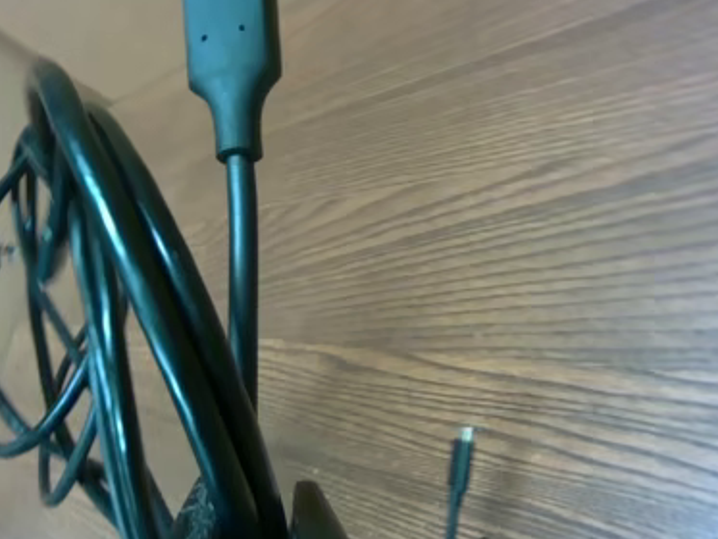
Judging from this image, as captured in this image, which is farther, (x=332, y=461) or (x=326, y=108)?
(x=326, y=108)

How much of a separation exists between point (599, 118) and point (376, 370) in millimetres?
196

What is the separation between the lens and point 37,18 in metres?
0.81

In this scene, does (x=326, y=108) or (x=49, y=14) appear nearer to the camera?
(x=326, y=108)

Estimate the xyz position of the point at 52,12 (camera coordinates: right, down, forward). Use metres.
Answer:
(-0.404, -0.341, 0.785)

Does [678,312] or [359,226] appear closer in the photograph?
[678,312]

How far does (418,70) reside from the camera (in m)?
0.49

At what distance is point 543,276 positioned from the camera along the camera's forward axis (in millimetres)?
353

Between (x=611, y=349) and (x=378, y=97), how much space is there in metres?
0.28

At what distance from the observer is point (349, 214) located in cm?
48.0

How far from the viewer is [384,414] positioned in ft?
1.27

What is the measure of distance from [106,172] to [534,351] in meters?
0.29

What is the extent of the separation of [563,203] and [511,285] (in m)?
0.05

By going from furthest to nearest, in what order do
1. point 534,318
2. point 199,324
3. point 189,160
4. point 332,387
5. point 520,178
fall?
point 189,160 > point 332,387 > point 520,178 > point 534,318 > point 199,324

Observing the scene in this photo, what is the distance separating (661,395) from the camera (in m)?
0.29

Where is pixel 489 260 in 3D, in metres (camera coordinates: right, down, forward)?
(0.076, -0.005, 0.380)

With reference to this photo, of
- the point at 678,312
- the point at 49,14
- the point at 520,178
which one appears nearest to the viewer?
the point at 678,312

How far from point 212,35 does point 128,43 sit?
804 mm

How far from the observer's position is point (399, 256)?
429mm

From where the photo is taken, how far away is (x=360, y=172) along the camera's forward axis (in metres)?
0.49

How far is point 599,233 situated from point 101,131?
11.94 inches

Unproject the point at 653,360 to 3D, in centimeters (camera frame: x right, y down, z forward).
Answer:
(13.2, 4.2, 30.0)

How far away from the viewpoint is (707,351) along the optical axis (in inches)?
11.33
